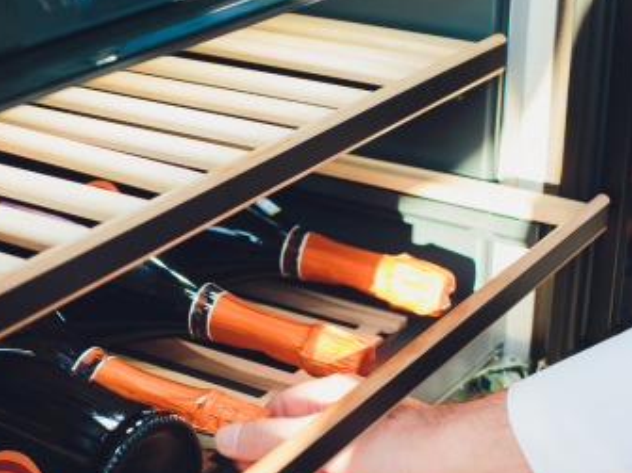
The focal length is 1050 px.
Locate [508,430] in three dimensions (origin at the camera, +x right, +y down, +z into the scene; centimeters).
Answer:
(16, 16, 87)

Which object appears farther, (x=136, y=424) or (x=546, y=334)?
(x=546, y=334)

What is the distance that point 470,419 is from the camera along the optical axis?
0.90 m

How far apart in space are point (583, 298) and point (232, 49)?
0.57 m

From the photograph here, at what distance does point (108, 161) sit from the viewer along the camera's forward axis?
741 mm

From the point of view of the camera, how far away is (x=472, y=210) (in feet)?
3.80

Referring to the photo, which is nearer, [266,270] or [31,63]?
[31,63]

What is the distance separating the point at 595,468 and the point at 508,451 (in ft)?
0.24

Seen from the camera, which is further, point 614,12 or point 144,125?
point 614,12

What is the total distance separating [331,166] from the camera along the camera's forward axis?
1.26 metres

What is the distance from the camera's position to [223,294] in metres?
1.02

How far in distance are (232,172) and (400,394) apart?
0.23 metres

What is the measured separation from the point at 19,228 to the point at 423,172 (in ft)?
2.22

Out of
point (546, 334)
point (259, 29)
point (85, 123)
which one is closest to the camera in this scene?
point (85, 123)

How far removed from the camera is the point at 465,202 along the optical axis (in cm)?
116

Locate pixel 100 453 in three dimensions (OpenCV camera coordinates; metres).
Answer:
(-0.16, 0.16, 0.78)

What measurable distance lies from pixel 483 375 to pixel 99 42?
814mm

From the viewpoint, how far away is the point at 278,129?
82 centimetres

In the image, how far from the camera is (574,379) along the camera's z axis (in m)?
0.83

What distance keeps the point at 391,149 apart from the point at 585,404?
0.54m

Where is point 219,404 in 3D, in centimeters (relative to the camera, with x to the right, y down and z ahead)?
(-8, 14, 88)

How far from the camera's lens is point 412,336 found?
3.58 feet

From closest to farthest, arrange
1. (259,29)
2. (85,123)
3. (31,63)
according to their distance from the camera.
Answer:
1. (31,63)
2. (85,123)
3. (259,29)
